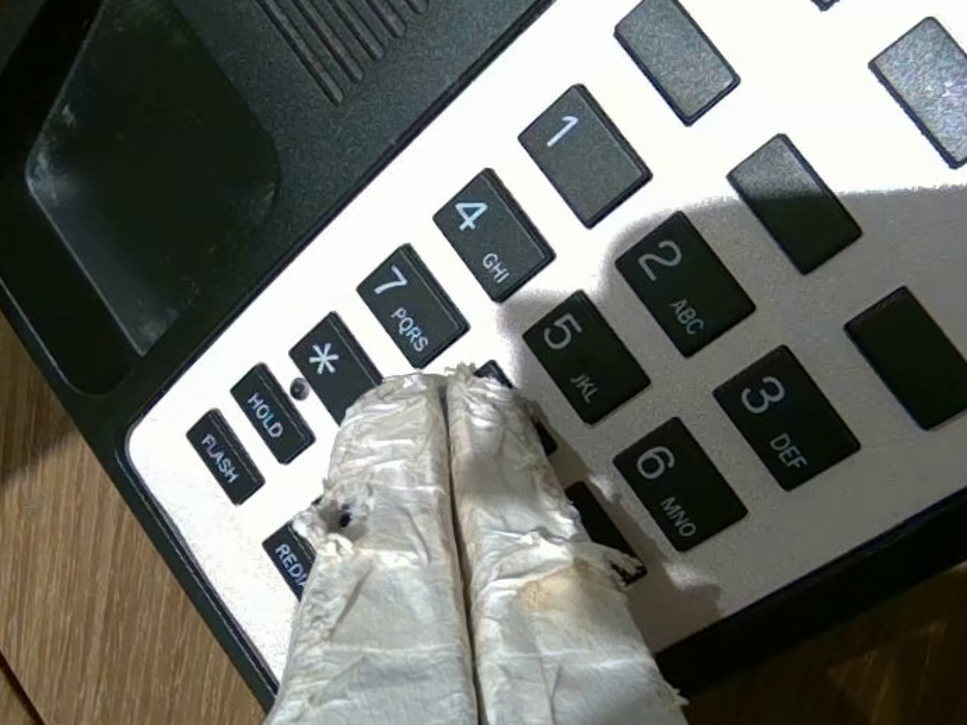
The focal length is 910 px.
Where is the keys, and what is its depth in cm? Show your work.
Location: (584, 359)
Edge pixels: (551, 312), (621, 405)
Size in pixels = √((621 − 551)² + (405 − 312)²) = 116 px
Physical size ≈ 1.5 cm
Distance from the camera = focal length × physical size / size in pixels = 910 × 1.5 / 116 = 11.8 cm
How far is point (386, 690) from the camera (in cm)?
7.8
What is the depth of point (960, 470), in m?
0.098
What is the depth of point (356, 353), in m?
0.129
